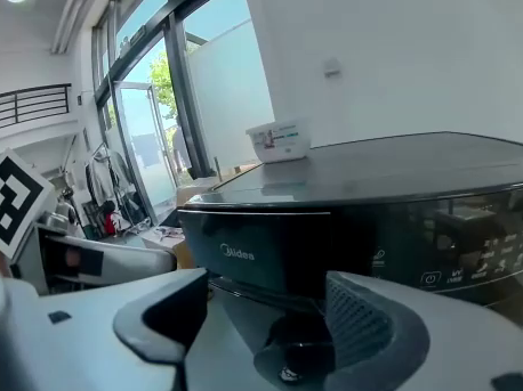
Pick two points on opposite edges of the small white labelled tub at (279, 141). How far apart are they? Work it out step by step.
Actual size ≈ 14.0 cm
Edge pixels: (252, 146), (309, 137)
Size in pixels = √((309 − 252)² + (146 − 137)²) = 58 px
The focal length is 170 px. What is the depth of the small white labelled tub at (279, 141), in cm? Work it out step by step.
Distance = focal length × actual size / size in pixels = 170 × 14.0 / 58 = 41.0 cm
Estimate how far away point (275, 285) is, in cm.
16.7
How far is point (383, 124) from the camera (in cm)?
75.7
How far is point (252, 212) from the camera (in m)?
0.163
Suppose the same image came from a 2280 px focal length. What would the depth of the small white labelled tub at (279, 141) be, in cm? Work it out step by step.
Distance = focal length × actual size / size in pixels = 2280 × 14.0 / 58 = 550.3 cm
